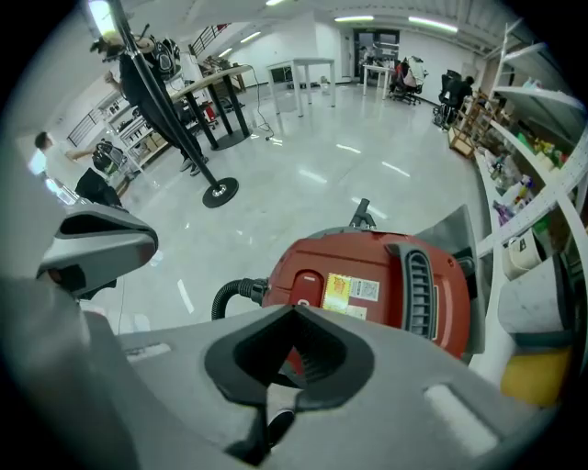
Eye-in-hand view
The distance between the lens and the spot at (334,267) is 15.1 centimetres.
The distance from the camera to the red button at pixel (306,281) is 15.0 centimetres.
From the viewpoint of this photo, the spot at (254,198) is 82.9 centimetres away.
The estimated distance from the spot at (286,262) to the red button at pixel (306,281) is 3.8 centimetres.
